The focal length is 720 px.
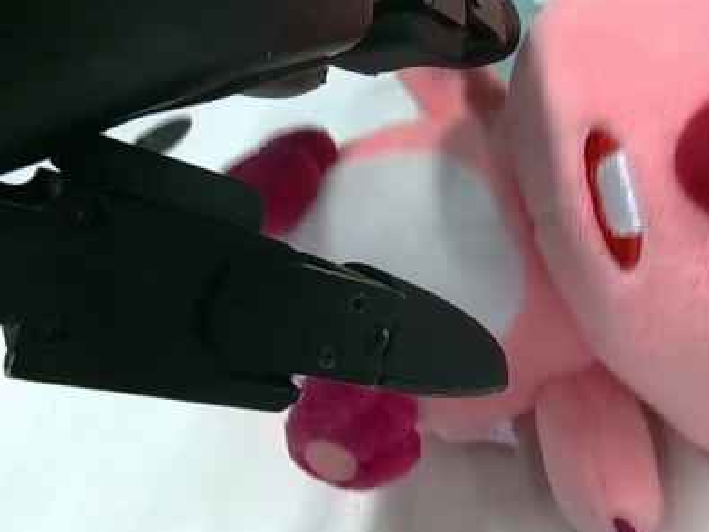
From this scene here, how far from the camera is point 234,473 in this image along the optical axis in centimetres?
25.2

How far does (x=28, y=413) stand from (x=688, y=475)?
0.914ft

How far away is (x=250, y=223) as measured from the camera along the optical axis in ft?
0.347

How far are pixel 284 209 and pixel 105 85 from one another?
9.6cm

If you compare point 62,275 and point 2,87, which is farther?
point 62,275

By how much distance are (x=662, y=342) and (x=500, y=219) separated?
0.042 meters

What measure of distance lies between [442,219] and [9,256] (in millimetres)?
97

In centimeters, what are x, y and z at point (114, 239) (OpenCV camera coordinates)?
(-2.9, -0.3, 8.8)

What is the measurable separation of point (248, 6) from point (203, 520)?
0.205 m

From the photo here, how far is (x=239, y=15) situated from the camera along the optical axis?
74mm

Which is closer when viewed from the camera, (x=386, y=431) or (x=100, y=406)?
(x=386, y=431)

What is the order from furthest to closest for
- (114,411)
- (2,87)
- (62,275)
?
(114,411)
(62,275)
(2,87)

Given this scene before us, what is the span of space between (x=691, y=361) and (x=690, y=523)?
0.194 ft

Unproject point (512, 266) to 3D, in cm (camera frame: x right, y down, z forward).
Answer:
(3.5, 0.0, 15.8)

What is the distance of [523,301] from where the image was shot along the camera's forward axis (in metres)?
0.160

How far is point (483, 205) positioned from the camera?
0.157 metres

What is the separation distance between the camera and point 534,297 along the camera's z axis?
160 millimetres

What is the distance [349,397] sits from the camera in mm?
165

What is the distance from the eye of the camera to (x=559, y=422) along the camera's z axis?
0.566ft

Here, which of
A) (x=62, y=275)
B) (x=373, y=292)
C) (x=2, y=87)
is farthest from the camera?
(x=373, y=292)

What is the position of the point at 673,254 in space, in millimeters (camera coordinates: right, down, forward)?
(61, -2, 134)

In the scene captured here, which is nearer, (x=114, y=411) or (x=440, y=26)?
(x=440, y=26)

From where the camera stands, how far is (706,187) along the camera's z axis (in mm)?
131
